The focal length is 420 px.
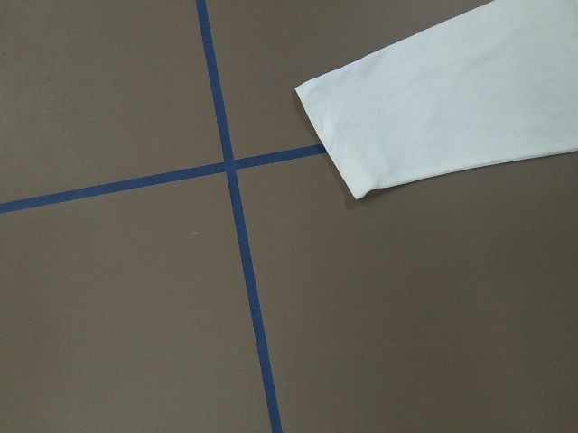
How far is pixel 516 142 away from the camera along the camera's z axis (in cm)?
41.5

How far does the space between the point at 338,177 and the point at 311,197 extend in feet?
0.110

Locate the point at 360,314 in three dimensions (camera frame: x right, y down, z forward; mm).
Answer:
(69, 93, 407)

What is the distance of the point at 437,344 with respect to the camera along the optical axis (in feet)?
1.326

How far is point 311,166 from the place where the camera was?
41.8cm

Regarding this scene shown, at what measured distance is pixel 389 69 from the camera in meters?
0.422

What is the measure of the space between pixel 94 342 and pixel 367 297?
27.0 cm

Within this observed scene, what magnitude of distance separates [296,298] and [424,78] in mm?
254

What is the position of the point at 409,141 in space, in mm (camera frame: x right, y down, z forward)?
(119, -77, 416)

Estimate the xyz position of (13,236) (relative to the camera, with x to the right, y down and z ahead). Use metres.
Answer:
(-0.275, 0.018, 0.418)

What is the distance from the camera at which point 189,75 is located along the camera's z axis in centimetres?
42.5

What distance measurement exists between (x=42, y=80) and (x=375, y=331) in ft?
1.374

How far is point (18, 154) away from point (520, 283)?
51.4 centimetres

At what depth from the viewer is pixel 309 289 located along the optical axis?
16.13 inches

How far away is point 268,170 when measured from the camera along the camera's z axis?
41.8cm

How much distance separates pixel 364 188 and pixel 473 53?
0.177 meters

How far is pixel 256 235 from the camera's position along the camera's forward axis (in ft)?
1.358

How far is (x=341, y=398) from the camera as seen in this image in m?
0.402
